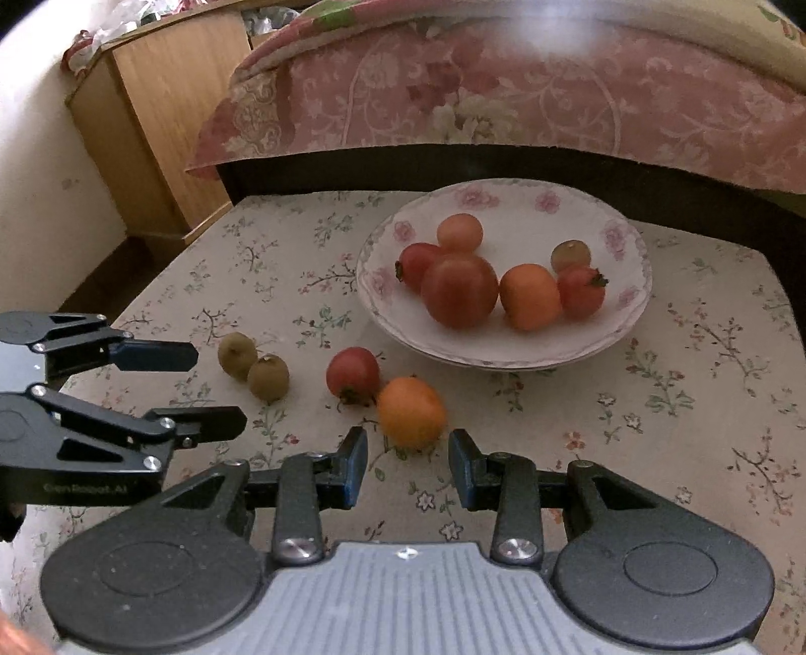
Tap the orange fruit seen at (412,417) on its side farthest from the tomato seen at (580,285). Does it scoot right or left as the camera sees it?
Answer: right
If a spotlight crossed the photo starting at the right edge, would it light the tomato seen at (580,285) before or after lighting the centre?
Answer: before
